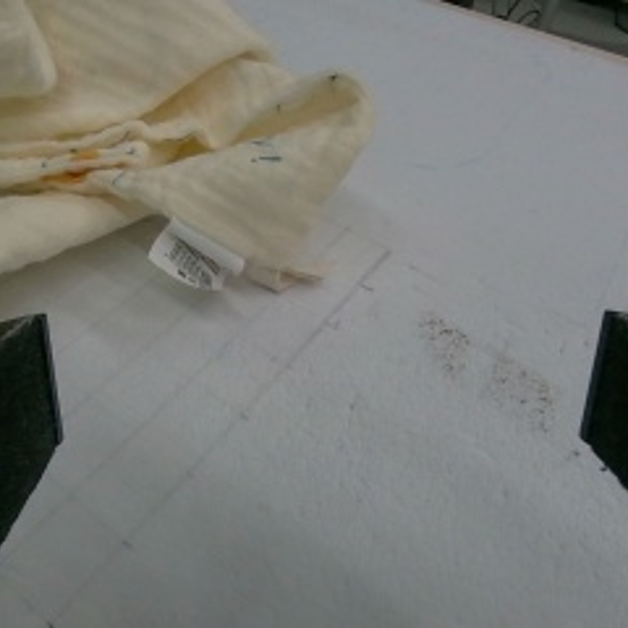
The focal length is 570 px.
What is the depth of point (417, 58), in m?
0.343
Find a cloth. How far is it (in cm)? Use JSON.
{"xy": [119, 111], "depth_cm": 21.4}
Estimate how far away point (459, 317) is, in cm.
20.1
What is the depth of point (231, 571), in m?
0.139
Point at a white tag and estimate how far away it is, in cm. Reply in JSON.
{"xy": [192, 257], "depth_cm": 19.3}
